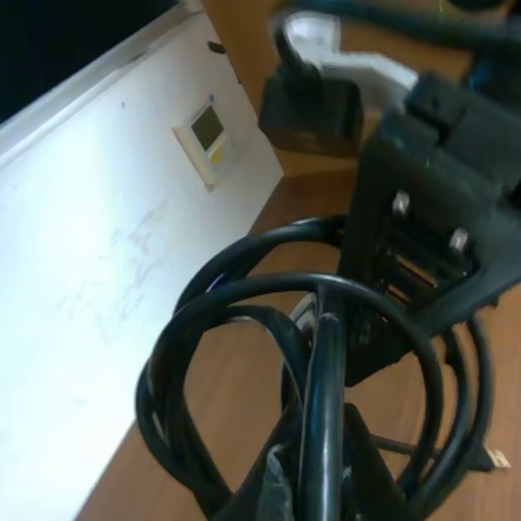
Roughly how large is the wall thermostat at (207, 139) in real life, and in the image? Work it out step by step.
Real span: about 11.7 cm
Endpoints: (193, 114), (226, 172)
Span in the image = sqrt((226 - 193)^2 + (172 - 114)^2) = 67 px
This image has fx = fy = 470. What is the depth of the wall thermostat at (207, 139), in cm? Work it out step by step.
Distance from the camera = focal length * real span / span in the image = 470 * 11.7 / 67 = 82.1 cm
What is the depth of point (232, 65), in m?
0.94
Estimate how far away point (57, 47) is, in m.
1.10
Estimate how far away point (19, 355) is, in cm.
54.3
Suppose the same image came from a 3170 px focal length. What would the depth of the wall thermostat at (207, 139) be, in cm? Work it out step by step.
Distance from the camera = focal length * real span / span in the image = 3170 * 11.7 / 67 = 553.6 cm
